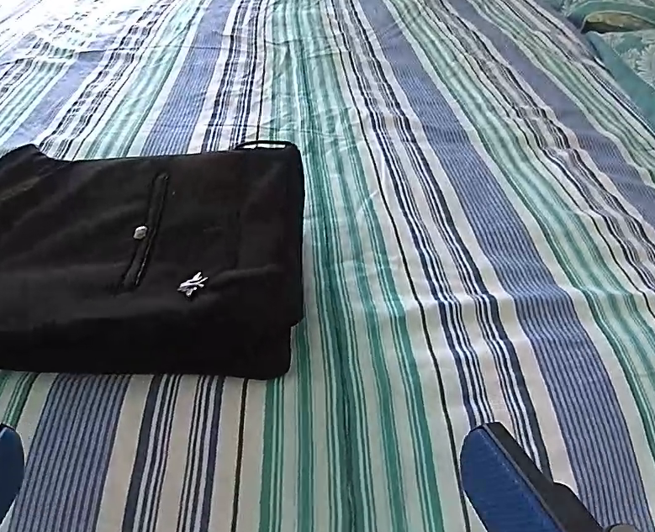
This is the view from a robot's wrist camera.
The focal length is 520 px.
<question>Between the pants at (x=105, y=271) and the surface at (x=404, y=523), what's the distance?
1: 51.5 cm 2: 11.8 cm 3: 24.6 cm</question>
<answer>3: 24.6 cm</answer>
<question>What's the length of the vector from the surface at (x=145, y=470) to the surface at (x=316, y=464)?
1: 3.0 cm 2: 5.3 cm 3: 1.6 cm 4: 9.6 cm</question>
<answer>4: 9.6 cm</answer>
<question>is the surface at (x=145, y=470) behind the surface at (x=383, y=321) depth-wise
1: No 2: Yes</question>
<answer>1: No</answer>
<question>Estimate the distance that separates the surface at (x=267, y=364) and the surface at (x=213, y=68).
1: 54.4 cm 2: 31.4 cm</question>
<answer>1: 54.4 cm</answer>
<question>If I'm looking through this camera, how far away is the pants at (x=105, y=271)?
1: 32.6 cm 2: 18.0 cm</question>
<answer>1: 32.6 cm</answer>
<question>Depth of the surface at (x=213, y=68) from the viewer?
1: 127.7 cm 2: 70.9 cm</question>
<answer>2: 70.9 cm</answer>
